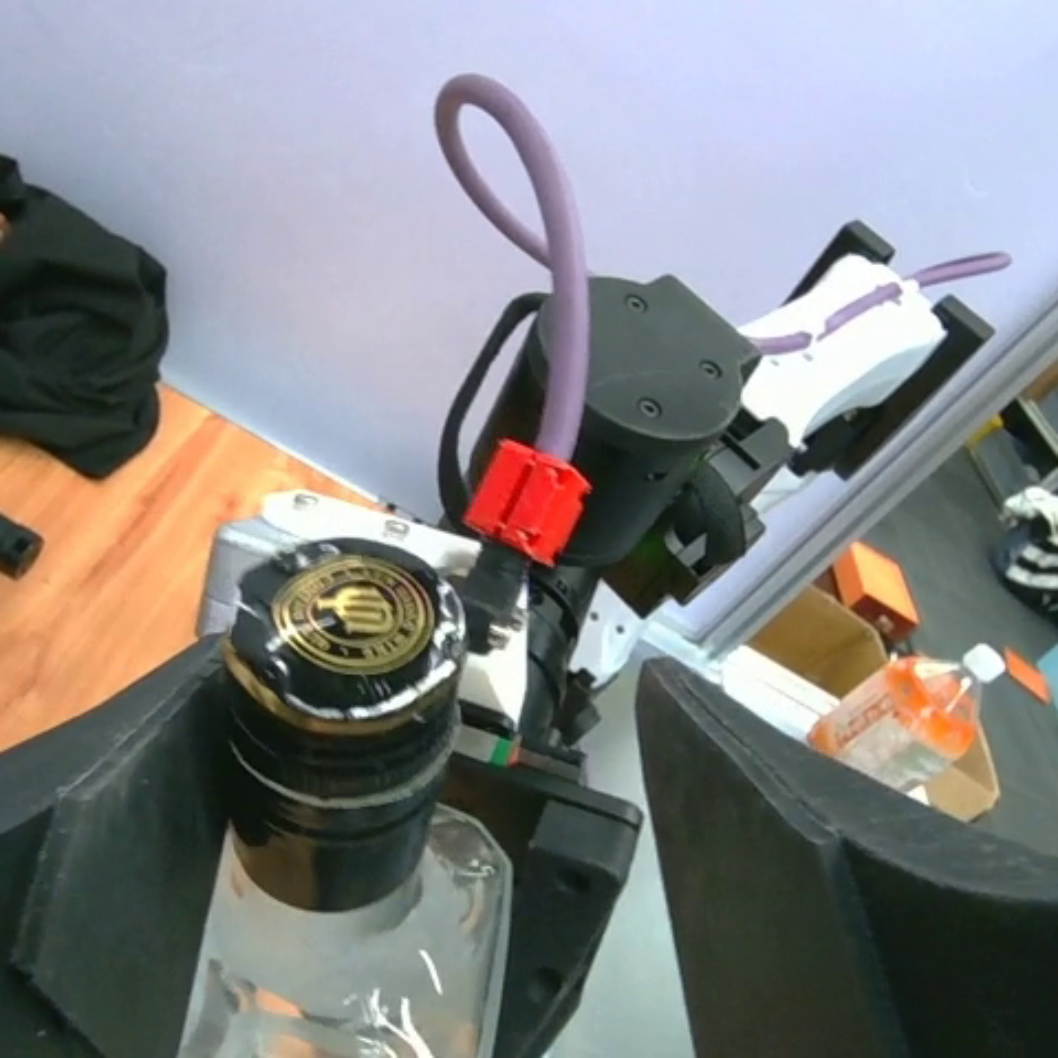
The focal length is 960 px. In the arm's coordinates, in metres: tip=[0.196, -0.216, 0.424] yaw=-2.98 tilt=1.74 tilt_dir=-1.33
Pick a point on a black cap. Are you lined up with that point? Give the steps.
Black cap: at (344, 627)
Spot straight below the gripper: below the picture
Offset right in the picture ≈ -0.021 m
Offset up in the picture ≈ -0.018 m, ignoring height (the point only appears above the landing spot because of the viewpoint)
Picture right, in the arm's axes = (cos(yaw), sin(yaw)) = (cos(-2.98), sin(-2.98)) = (-0.987, -0.161)
Picture up, in the arm's axes = (-sin(yaw), cos(yaw)) = (0.161, -0.987)
Move = offset right × picture right + offset up × picture up = -0.021 × (-0.987, -0.161) + (-0.018) × (0.161, -0.987) = (0.018, 0.021) m
Target = tip + move = (0.196, -0.216) + (0.018, 0.021) = (0.214, -0.195) m
Length of the move = √(0.018² + 0.021²) = 0.028 m
Lined up (within 0.02 m)? 0.028 ≥ 0.02, so no
